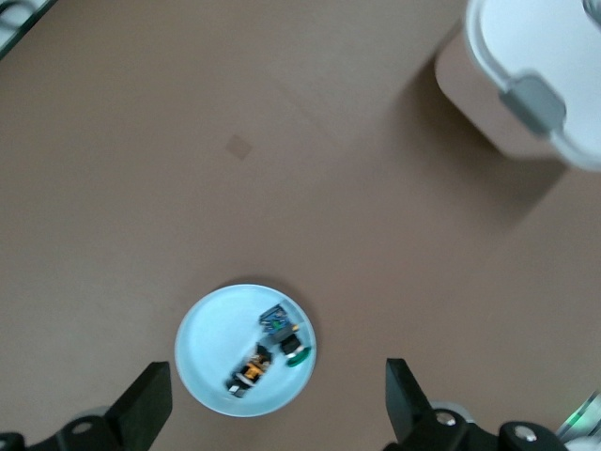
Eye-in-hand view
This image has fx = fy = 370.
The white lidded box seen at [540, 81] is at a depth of 0.35 meters.
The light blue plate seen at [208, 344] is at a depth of 0.50 meters.
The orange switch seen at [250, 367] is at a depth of 0.48 meters.
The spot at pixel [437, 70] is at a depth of 0.47 meters.
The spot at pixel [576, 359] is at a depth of 0.54 meters.
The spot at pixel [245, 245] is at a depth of 0.49 meters.
